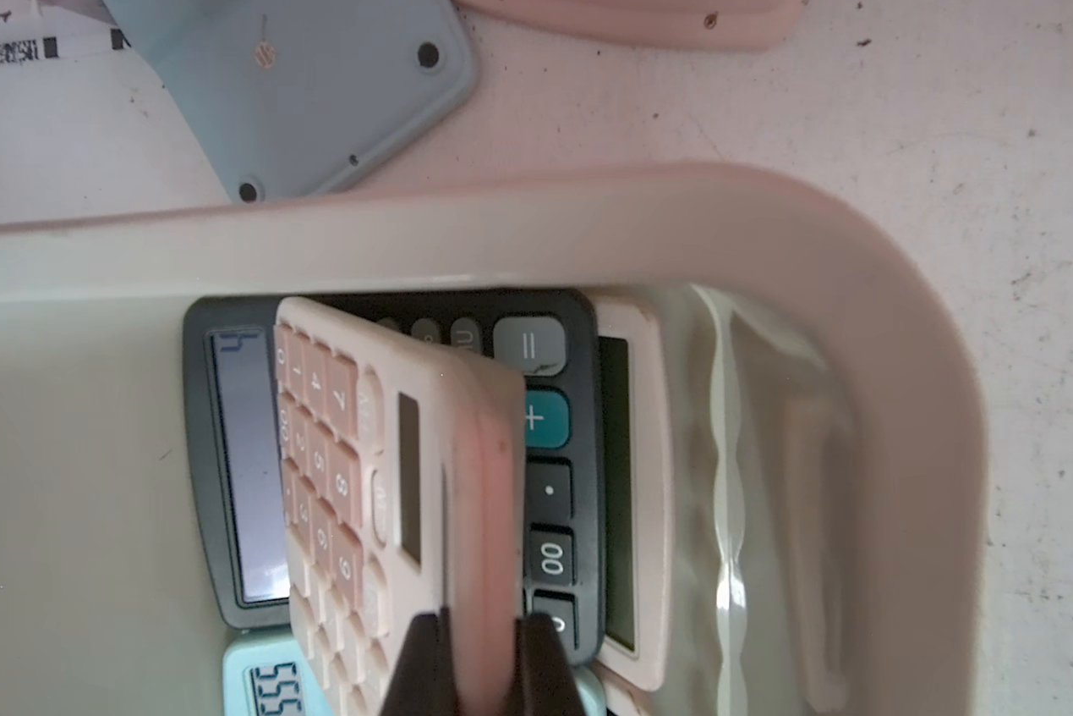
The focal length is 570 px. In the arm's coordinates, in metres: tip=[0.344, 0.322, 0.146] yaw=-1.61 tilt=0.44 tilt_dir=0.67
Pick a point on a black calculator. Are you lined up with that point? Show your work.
Black calculator: pixel (551, 484)
Where the gripper would land: (497, 648)
Offset right in the image ≈ -0.009 m (measured parallel to the ground, though from here the point appears right of the landing spot)
Offset up in the image ≈ -0.007 m (measured parallel to the ground, though from here the point appears above the landing spot)
Image right, in the arm's axes = (cos(yaw), sin(yaw)) = (cos(-1.61), sin(-1.61)) = (-0.039, -0.999)
Image up, in the arm's axes = (-sin(yaw), cos(yaw)) = (0.999, -0.039)
Move = offset right * image right + offset up * image up = -0.009 * (-0.039, -0.999) + (-0.007) * (0.999, -0.039) = (-0.007, 0.009) m
Target = tip + move = (0.344, 0.322) + (-0.007, 0.009) = (0.337, 0.331) m
Length of the move = sqrt((-0.007)^2 + 0.009^2) = 0.011 m
Lined up (within 0.02 m)? 0.011 < 0.02, so yes
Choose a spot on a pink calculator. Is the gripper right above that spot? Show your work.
Pink calculator: pixel (404, 466)
Where the gripper would land: (497, 648)
Offset right in the image ≈ -0.020 m
Offset up in the image ≈ 0.024 m
Image right, in the arm's axes = (cos(yaw), sin(yaw)) = (cos(-1.61), sin(-1.61)) = (-0.039, -0.999)
Image up, in the arm's axes = (-sin(yaw), cos(yaw)) = (0.999, -0.039)
Move = offset right * image right + offset up * image up = -0.020 * (-0.039, -0.999) + 0.024 * (0.999, -0.039) = (0.025, 0.019) m
Target = tip + move = (0.344, 0.322) + (0.025, 0.019) = (0.369, 0.341) m
Length of the move = sqrt(0.025^2 + 0.019^2) = 0.031 m
Lined up (within 0.02 m)? 0.031 >= 0.02, so no
